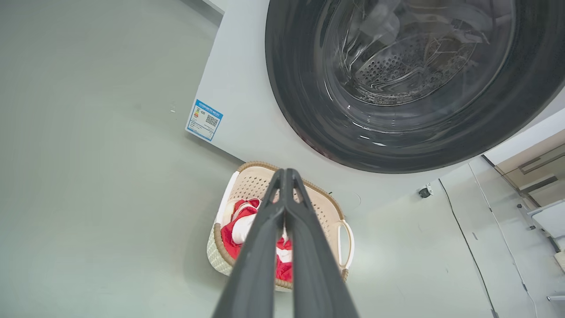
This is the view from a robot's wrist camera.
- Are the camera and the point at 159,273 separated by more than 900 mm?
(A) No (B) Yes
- A
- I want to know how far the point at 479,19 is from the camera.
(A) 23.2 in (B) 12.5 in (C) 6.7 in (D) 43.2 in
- B
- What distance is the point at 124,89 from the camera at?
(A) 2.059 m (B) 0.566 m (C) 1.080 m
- B
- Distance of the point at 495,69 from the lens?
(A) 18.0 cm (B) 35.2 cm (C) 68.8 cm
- B
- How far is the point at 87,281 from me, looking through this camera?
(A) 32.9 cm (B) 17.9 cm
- A
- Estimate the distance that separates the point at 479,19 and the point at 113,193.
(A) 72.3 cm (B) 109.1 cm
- A
